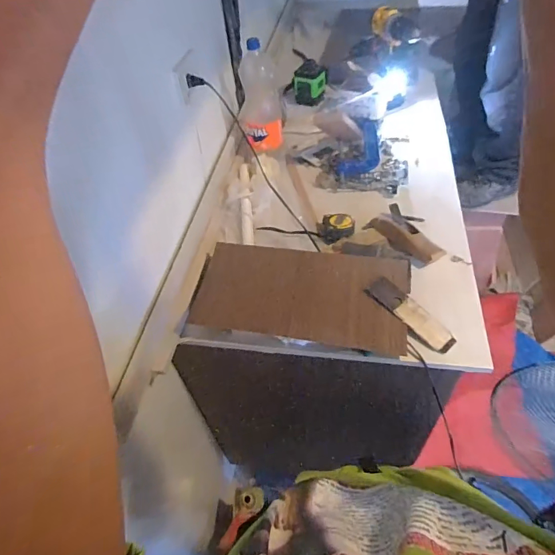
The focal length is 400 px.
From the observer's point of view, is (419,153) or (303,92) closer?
(419,153)

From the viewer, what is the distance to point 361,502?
35.9cm

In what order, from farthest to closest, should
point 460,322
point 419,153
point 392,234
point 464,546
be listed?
point 419,153 → point 392,234 → point 460,322 → point 464,546

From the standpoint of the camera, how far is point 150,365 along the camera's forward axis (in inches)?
27.11

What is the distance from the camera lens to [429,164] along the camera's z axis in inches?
40.91

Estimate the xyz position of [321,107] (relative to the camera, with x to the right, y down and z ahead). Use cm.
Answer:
(13.8, -53.7, 126.6)

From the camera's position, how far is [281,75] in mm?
1234

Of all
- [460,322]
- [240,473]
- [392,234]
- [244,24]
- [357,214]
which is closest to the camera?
[460,322]

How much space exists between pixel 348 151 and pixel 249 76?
31.2 centimetres

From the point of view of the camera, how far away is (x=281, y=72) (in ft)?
4.039

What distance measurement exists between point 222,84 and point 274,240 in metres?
0.474

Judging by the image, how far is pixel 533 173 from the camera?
0.263 meters

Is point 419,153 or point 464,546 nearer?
point 464,546

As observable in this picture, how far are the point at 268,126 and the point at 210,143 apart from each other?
0.537 ft

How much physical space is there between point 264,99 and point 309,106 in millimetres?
302

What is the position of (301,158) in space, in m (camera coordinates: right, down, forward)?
(0.066, -0.331, 1.119)

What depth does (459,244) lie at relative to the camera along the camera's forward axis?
2.784 feet

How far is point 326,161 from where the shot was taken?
1.063m

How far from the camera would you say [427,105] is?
120.1 centimetres

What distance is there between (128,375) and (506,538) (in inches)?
21.33

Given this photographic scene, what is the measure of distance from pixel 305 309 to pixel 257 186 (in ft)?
1.307

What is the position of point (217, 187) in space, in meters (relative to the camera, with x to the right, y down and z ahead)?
(-0.150, -0.226, 1.006)
